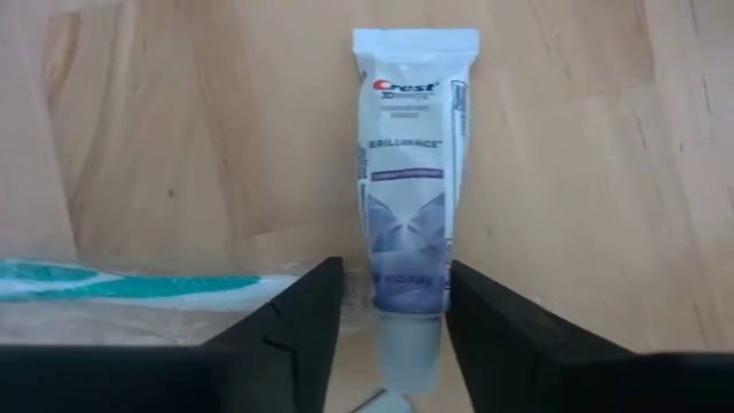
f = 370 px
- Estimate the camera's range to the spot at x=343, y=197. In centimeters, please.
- 11 centimeters
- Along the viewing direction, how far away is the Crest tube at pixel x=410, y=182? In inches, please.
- 4 inches
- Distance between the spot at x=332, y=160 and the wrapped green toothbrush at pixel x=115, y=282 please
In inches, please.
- 3 inches
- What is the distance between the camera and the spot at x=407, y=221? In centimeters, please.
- 9 centimeters
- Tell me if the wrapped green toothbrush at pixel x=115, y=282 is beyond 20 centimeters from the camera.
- nope
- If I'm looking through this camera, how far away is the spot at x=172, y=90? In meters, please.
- 0.11 meters
